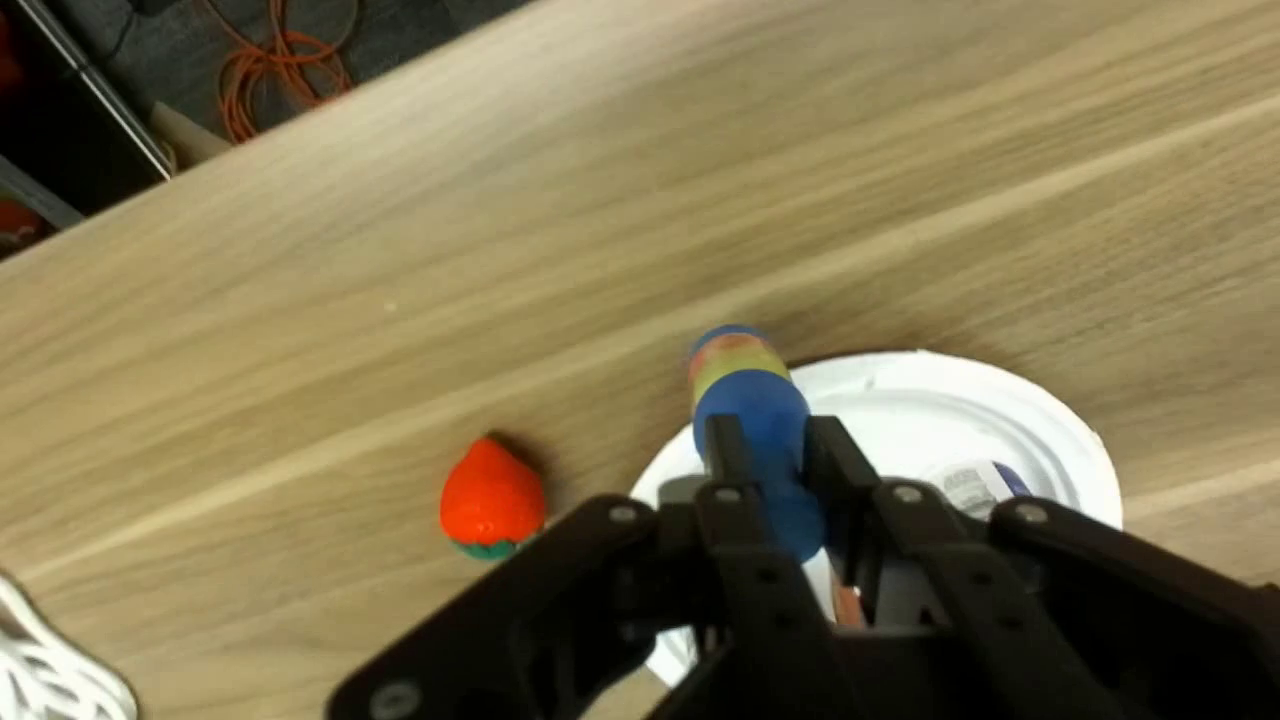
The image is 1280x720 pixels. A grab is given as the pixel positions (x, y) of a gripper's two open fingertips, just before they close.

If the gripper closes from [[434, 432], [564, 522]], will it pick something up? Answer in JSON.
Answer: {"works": true}

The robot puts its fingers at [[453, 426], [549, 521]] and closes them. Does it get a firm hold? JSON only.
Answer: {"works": true}

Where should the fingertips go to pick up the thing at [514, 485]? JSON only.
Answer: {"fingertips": [[433, 513], [571, 463]]}

